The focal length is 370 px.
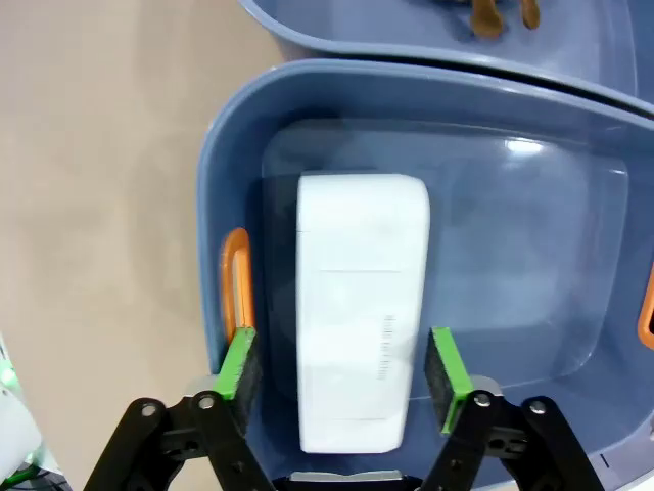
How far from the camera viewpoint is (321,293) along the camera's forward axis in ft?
0.435

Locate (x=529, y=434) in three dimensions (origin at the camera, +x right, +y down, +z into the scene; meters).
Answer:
(0.056, 0.051, 0.084)

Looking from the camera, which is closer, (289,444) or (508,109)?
(508,109)

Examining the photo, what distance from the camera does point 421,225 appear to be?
0.416 ft

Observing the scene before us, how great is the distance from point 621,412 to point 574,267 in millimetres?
115

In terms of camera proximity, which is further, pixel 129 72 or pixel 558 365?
pixel 558 365

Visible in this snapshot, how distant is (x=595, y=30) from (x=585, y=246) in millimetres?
161

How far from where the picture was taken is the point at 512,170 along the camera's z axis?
0.672ft

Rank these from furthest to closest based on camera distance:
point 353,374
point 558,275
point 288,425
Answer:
point 558,275 > point 288,425 > point 353,374

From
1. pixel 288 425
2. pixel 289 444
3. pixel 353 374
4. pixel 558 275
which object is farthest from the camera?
pixel 558 275

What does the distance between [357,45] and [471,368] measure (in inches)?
8.64

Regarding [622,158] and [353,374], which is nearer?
[353,374]

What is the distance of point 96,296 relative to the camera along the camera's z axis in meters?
0.222

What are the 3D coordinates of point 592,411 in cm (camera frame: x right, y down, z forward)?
(19.2, 11.5, 20.3)

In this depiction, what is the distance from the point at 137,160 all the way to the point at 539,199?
253 millimetres

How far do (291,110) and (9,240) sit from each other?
0.776 ft

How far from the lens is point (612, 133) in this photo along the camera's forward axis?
0.150 metres

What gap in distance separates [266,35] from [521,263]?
212mm

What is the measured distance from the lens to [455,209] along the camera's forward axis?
8.26 inches

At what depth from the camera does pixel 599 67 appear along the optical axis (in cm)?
18.9

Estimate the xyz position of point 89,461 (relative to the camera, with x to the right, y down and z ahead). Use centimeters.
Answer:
(-23.1, 20.2, 26.4)

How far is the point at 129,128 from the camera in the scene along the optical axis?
0.195 meters

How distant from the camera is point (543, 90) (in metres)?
0.112
